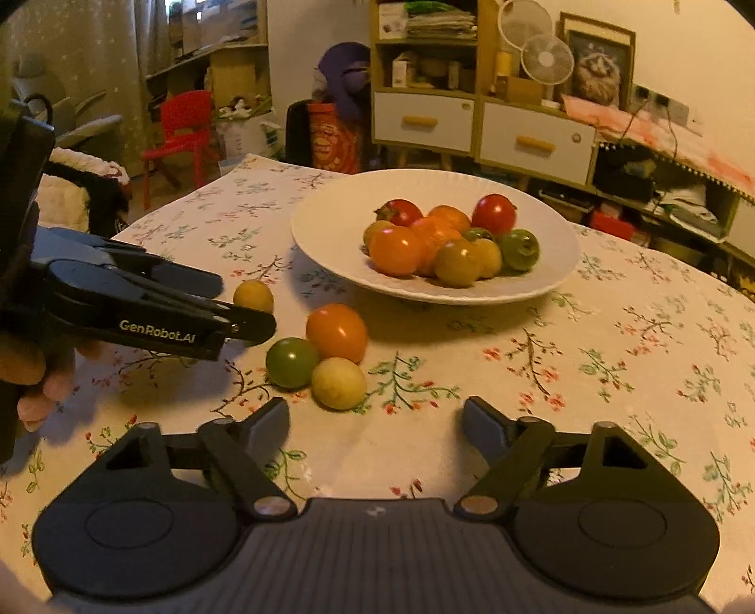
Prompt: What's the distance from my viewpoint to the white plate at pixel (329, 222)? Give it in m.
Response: 0.259

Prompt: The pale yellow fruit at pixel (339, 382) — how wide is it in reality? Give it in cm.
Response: 2.7

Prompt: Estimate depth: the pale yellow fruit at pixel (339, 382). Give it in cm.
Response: 16.0

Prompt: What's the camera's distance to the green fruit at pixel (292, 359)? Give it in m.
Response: 0.169

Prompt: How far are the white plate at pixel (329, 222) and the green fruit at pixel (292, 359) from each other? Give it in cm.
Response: 13.1

